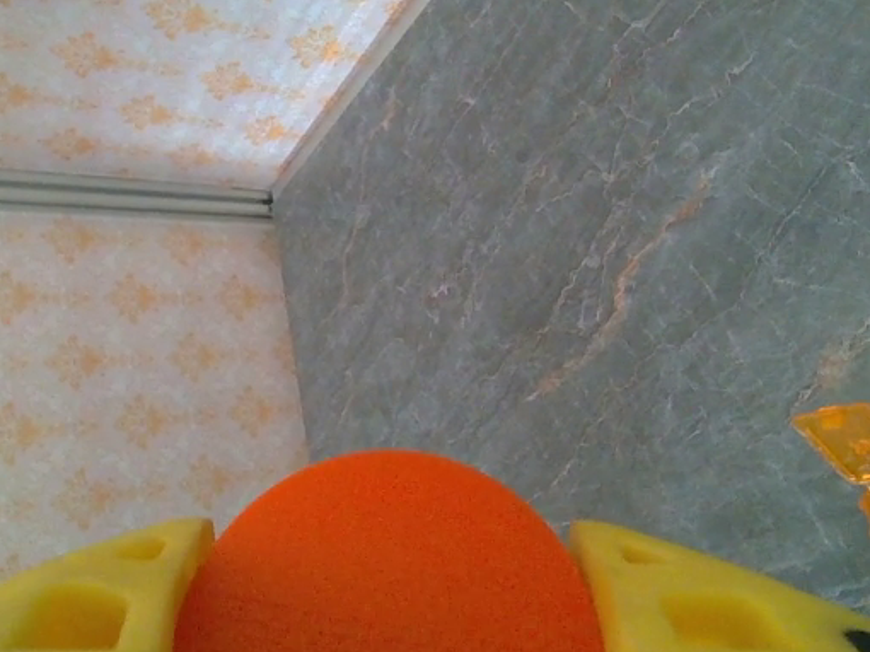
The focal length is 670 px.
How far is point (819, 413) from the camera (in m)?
0.234
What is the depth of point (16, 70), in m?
0.574
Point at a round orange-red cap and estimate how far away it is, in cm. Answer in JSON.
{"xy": [386, 584], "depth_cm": 7.4}
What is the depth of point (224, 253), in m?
0.832
